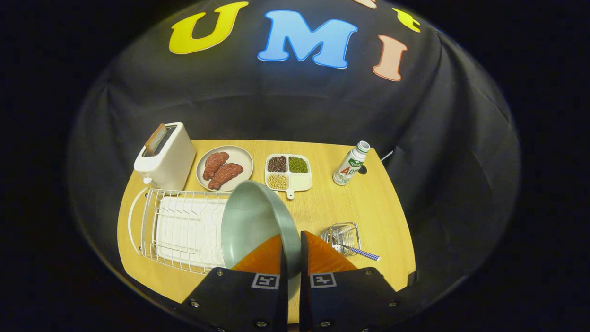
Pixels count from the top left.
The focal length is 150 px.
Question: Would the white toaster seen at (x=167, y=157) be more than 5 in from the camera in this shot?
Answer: Yep

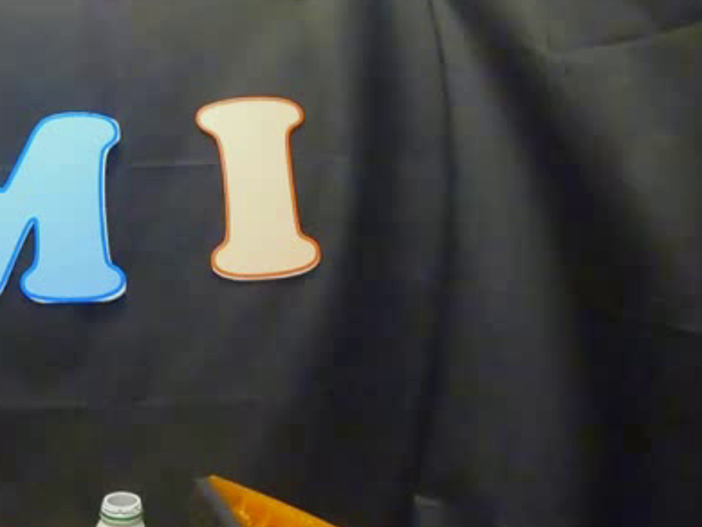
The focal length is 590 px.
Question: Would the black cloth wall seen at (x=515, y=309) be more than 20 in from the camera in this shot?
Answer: Yep

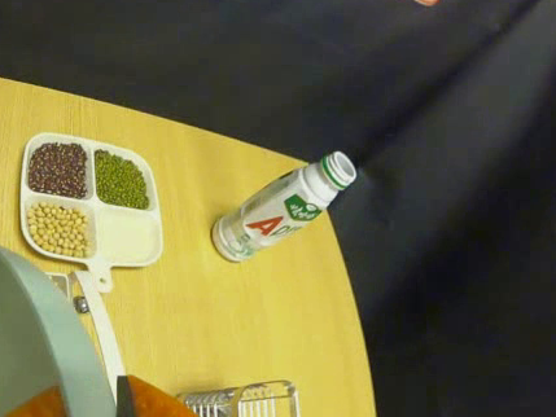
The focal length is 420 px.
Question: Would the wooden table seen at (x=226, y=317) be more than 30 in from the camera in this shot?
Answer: Nope

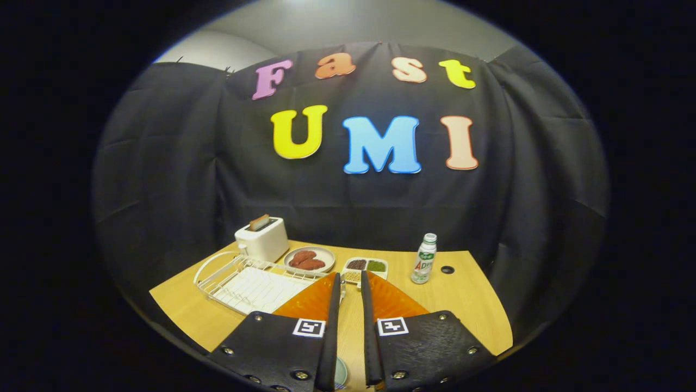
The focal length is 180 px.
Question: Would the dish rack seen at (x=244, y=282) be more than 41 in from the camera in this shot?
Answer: Nope

